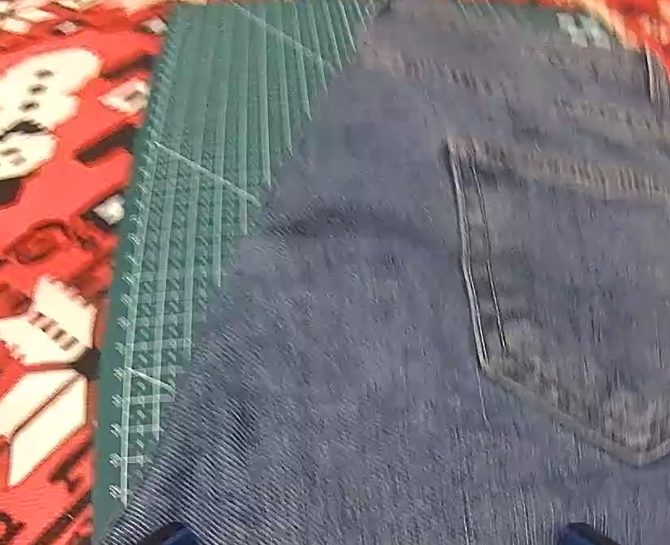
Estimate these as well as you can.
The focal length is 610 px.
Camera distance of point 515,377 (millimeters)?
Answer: 168 mm.
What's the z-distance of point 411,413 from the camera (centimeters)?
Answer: 16.0 cm.
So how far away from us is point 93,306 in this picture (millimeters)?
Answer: 197 mm.
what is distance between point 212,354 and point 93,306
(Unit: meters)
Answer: 0.057 m.
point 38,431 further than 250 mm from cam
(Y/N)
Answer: N.
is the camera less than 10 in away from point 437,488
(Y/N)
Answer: Y.
